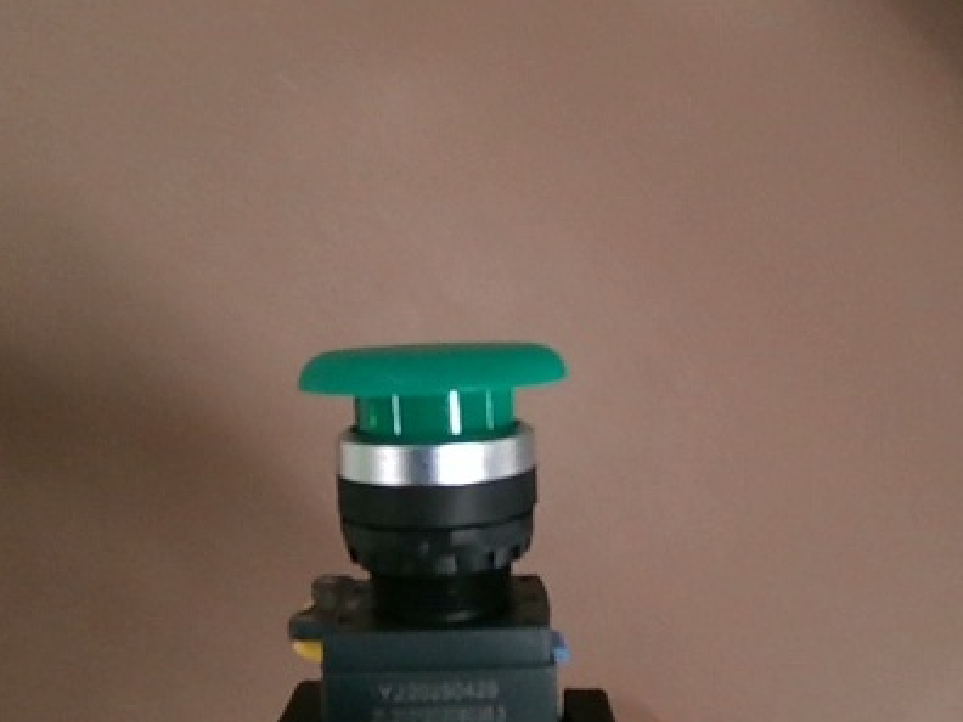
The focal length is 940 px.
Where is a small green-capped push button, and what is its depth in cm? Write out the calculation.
Pixel: (421, 395)
Edges: (430, 344), (436, 441)
Apparent size = √((436 - 430)² + (441 - 344)²) = 97 px
Real size ≈ 1.4 cm
Distance = focal length × real size / apparent size = 940 × 1.4 / 97 = 13.6 cm
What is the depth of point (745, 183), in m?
0.45
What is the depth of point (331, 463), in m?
0.42
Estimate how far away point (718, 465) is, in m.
0.46
